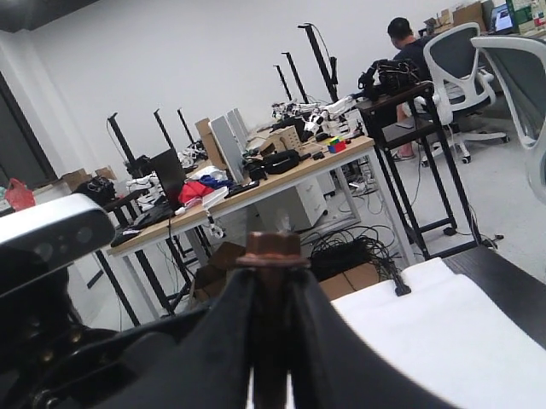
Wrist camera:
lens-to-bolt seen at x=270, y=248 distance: 0.11 meters
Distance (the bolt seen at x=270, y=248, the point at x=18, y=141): 4.99 meters
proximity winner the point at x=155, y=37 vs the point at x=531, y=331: the point at x=531, y=331
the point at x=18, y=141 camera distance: 4.33 meters
